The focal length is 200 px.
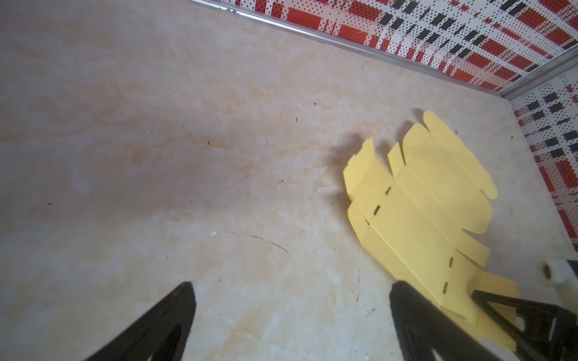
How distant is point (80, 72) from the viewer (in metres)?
0.224

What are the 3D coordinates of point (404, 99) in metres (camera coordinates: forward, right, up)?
(0.415, 0.226, 0.151)

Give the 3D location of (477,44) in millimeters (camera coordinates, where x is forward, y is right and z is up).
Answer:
(489, 443, 300)

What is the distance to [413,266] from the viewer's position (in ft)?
0.978

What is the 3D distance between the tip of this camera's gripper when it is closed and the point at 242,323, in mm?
151

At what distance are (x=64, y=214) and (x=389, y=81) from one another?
1.685 ft

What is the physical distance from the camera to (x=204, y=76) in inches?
10.81

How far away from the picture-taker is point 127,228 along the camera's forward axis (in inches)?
7.78

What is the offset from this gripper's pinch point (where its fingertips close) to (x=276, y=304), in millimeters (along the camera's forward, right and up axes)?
(128, -18, -78)

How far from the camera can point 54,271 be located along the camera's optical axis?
17.2 cm

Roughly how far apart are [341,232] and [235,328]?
0.160m

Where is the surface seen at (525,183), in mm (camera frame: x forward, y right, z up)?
(483, 551, -11)

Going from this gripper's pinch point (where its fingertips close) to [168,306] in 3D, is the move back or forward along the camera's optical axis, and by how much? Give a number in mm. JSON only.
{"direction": "back", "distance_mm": 17}

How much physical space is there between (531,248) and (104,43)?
783mm

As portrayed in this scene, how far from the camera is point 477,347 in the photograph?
61mm

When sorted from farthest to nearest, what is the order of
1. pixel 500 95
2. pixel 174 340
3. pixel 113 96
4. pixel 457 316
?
pixel 500 95 > pixel 457 316 > pixel 113 96 > pixel 174 340

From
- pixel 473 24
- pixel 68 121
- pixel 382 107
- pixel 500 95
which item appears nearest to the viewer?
pixel 68 121

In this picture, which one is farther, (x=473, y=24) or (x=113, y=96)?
(x=473, y=24)

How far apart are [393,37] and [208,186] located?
0.503m

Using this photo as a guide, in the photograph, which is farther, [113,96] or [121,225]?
[113,96]

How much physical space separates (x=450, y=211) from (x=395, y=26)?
14.78 inches

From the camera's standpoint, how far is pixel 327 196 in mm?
285

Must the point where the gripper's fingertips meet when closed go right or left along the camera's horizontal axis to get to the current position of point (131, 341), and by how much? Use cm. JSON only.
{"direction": "left", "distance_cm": 4.8}

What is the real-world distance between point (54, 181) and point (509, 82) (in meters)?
0.976

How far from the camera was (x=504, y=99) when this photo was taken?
584 mm

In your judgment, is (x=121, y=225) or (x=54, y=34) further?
(x=54, y=34)

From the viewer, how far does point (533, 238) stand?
426mm
